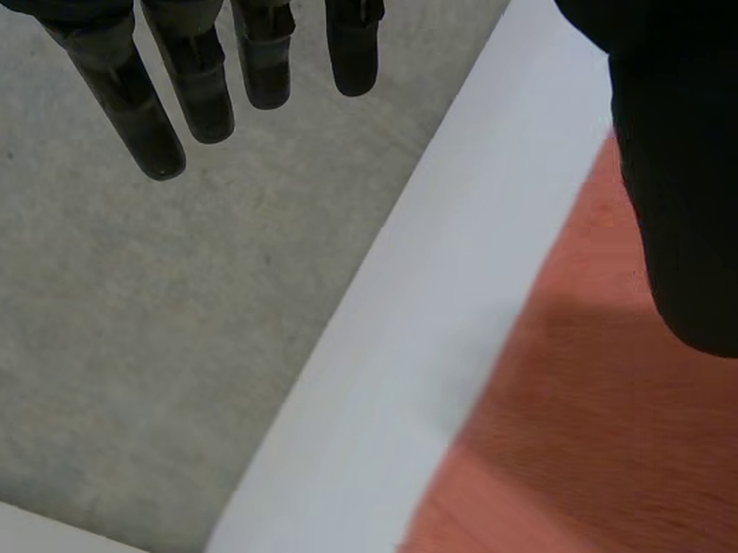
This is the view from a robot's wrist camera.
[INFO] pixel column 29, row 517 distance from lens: 56cm
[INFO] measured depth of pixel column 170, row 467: 61cm
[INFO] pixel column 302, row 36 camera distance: 62cm
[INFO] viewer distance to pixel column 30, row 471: 57cm
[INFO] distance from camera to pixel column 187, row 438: 62cm
